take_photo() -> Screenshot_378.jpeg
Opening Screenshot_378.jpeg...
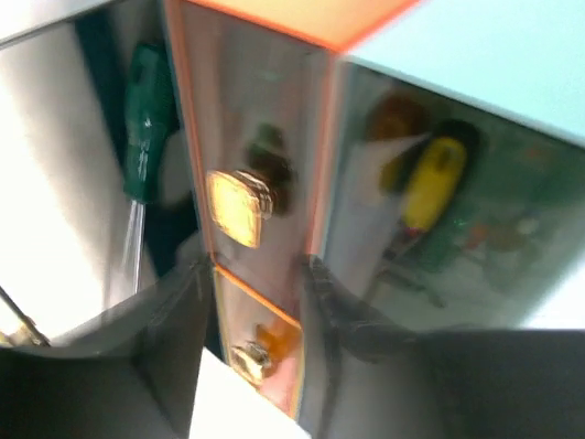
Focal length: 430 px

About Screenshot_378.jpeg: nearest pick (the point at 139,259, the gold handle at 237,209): The gold handle at 237,209
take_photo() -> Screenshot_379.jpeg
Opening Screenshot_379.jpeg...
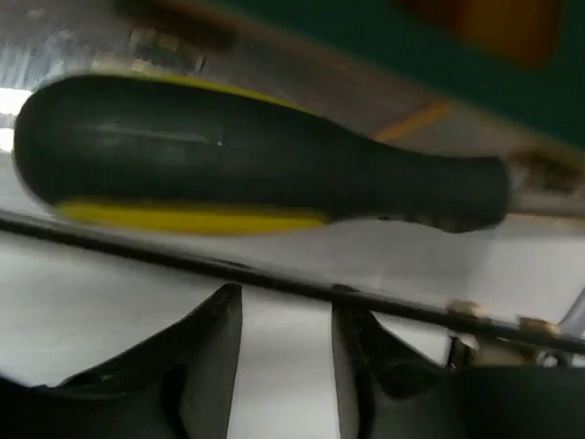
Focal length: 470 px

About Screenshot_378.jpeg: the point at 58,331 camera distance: 30.5 centimetres
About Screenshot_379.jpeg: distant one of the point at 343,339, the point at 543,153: The point at 543,153
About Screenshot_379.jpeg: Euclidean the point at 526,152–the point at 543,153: 0.6 centimetres
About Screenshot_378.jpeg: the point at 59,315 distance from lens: 29.9 centimetres
